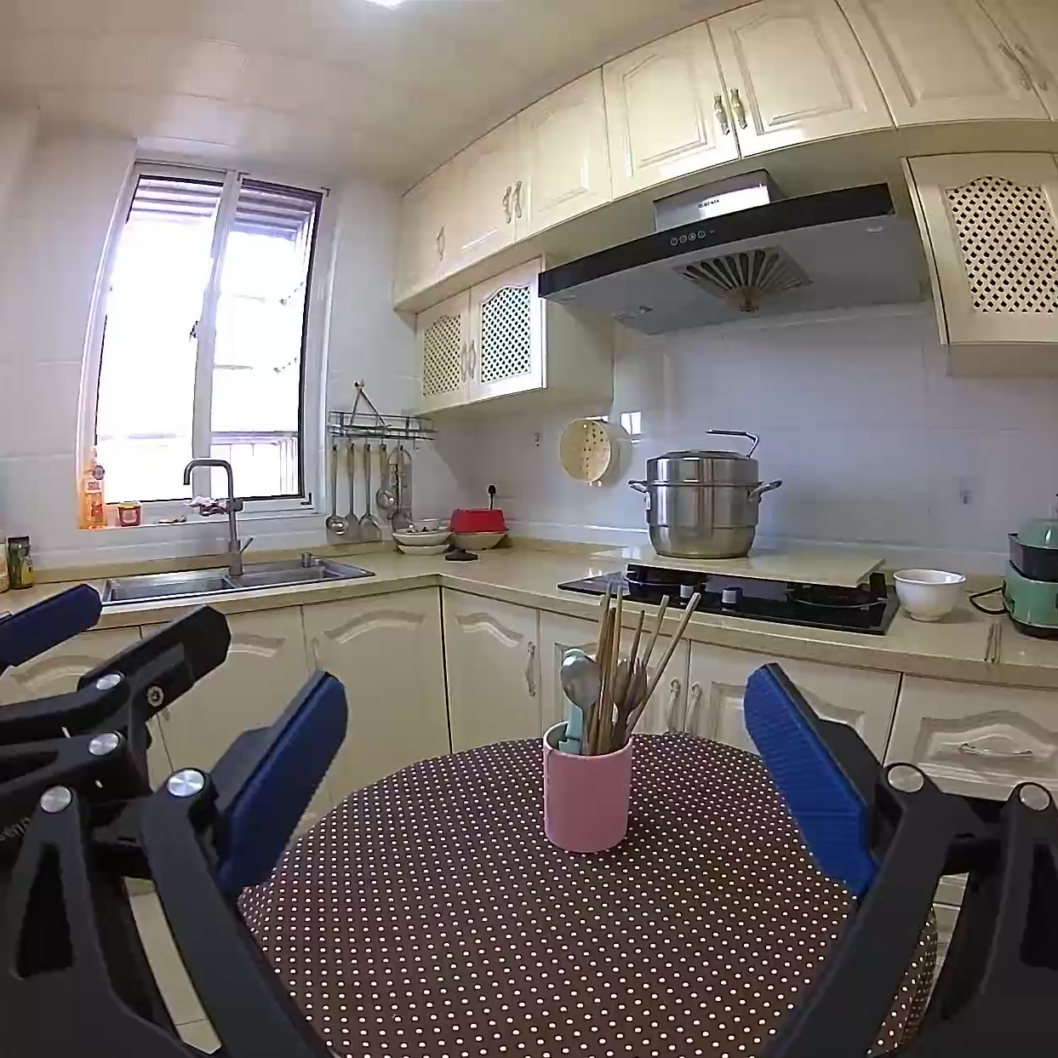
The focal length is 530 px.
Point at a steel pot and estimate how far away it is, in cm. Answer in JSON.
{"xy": [702, 503], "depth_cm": 109.1}
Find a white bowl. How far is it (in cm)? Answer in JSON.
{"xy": [928, 591], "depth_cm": 71.6}
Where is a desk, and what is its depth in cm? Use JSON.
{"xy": [586, 952], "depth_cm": 30.0}
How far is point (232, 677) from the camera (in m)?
1.033
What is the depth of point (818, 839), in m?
0.080
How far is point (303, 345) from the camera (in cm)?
167.1
